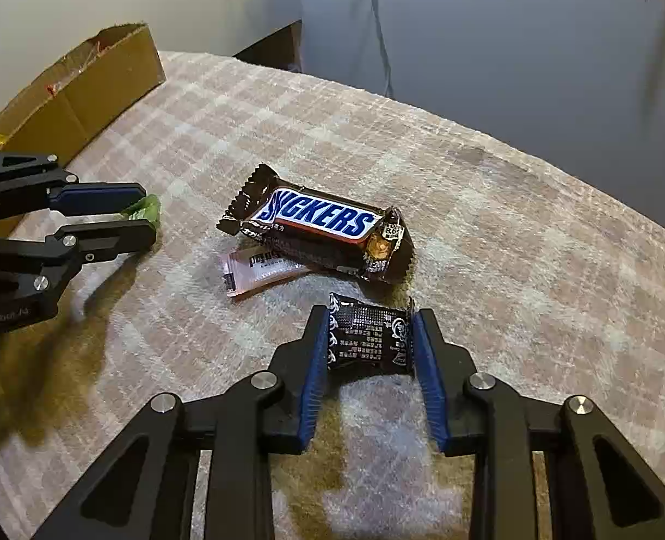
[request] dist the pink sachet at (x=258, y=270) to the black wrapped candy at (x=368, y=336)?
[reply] 5.8 centimetres.
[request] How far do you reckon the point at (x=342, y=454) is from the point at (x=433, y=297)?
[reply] 7.3 centimetres.
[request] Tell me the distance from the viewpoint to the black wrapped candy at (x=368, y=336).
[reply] 11.9 centimetres.
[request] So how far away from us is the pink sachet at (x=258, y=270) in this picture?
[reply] 14.6 centimetres.
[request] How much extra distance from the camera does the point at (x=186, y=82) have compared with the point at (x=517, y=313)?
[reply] 12.2 centimetres.
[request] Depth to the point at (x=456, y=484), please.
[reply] 9.8 centimetres.
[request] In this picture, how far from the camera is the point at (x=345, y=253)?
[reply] 13.3 centimetres.
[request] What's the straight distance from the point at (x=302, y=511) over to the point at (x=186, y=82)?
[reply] 31.7 centimetres.
